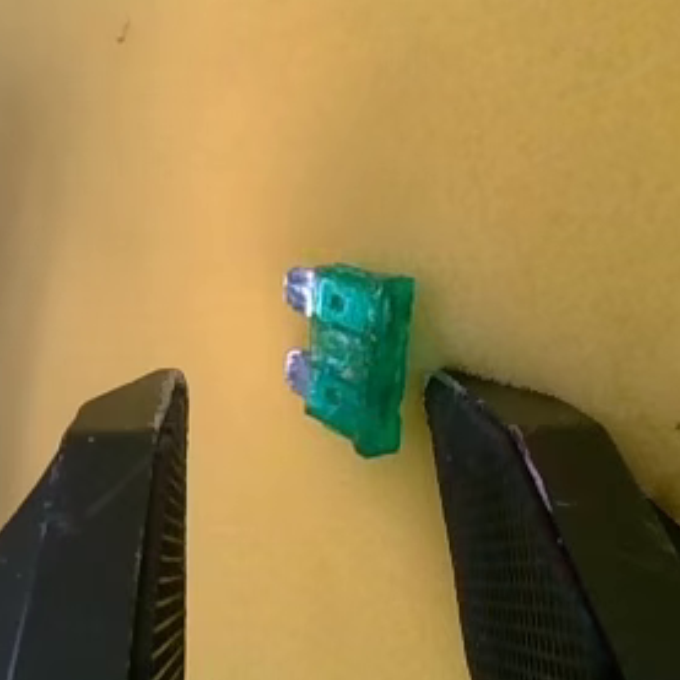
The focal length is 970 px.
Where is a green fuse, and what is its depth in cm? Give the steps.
Location: (359, 357)
Edges: (349, 268), (349, 440)
Size in pixels = 440 - 268 = 172 px
Physical size ≈ 1.8 cm
Distance = focal length * physical size / size in pixels = 970 * 1.8 / 172 = 10.2 cm
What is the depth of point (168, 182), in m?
0.140
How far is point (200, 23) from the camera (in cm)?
12.9
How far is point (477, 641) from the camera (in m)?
0.088
